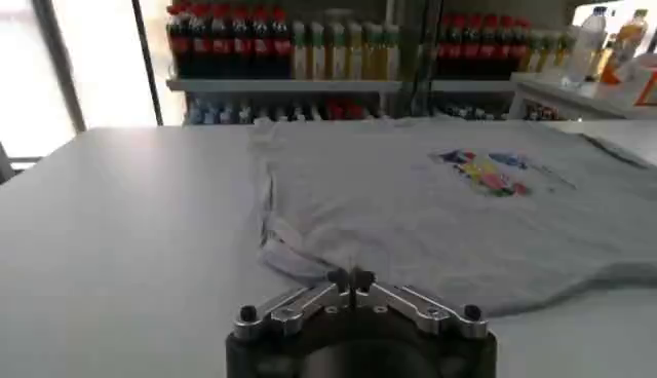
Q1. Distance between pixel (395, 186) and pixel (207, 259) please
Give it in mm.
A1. 234

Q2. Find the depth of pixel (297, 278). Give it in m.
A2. 0.270

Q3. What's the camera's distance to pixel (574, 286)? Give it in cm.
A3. 26.7

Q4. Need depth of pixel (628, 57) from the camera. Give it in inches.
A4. 41.8

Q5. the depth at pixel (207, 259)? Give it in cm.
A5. 28.5

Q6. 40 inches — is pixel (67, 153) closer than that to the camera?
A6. yep

